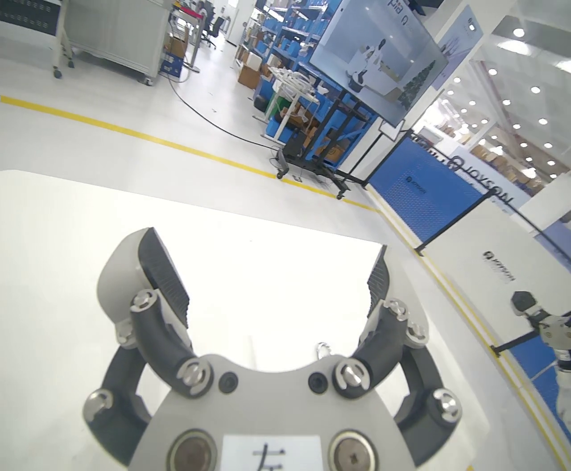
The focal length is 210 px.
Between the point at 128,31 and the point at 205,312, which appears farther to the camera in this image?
the point at 128,31

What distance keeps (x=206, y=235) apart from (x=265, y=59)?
4.993m

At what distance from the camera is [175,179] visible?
5.030 feet

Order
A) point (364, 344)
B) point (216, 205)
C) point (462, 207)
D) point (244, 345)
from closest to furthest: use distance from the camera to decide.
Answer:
point (364, 344)
point (244, 345)
point (216, 205)
point (462, 207)

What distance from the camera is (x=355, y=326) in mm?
448

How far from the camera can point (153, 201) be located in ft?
1.262

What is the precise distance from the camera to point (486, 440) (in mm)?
424

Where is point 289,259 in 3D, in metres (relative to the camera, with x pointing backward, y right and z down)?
(-0.477, 0.028, 0.052)

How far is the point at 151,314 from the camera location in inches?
2.86

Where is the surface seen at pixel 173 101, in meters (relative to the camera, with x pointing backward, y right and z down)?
(-2.300, -1.154, -1.493)

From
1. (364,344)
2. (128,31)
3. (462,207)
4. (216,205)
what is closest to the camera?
(364,344)

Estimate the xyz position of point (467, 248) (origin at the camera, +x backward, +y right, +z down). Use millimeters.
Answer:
(-2368, 2199, 145)

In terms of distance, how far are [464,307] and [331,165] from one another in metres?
2.414

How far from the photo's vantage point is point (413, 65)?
1907mm

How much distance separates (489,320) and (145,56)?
468.2cm

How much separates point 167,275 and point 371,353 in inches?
3.46

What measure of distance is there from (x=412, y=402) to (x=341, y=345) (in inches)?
14.58

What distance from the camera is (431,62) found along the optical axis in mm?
1922

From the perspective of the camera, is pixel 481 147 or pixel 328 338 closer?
pixel 328 338

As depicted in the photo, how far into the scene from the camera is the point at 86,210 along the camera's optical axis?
0.310 metres

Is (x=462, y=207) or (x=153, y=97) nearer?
(x=153, y=97)

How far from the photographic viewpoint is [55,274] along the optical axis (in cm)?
24.3

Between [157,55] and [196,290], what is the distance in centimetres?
299.0
